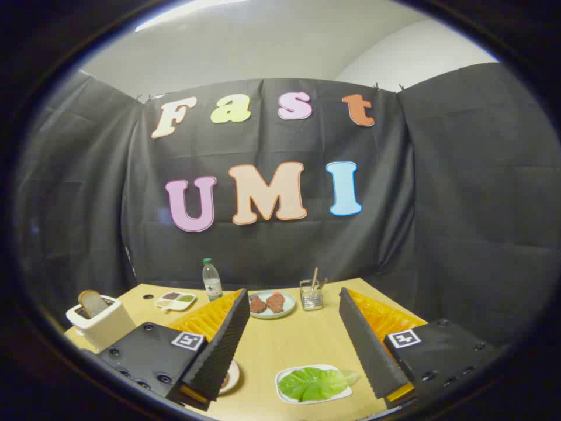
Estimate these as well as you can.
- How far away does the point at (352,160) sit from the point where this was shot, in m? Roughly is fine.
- 0.98 meters
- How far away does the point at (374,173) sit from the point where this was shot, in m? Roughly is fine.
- 0.98 meters
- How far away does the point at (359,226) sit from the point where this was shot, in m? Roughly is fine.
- 0.95 meters
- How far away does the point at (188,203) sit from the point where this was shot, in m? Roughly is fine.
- 0.95 meters
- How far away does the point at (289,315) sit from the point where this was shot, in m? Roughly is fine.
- 0.59 meters
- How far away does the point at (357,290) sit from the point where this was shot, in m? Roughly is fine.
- 0.74 meters
